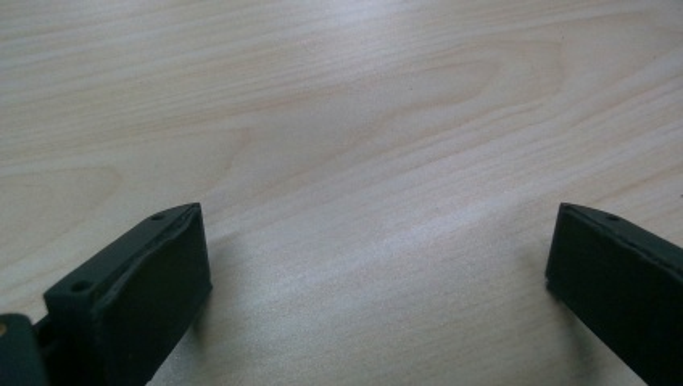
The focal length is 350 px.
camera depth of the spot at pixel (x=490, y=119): 0.124 m.
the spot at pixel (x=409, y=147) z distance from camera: 0.119 m.
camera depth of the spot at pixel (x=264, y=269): 0.099 m.
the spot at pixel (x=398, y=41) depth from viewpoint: 0.142 m.
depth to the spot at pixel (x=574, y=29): 0.146 m.
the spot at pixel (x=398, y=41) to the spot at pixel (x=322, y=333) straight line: 0.115 m.
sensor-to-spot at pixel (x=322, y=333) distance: 0.092 m.
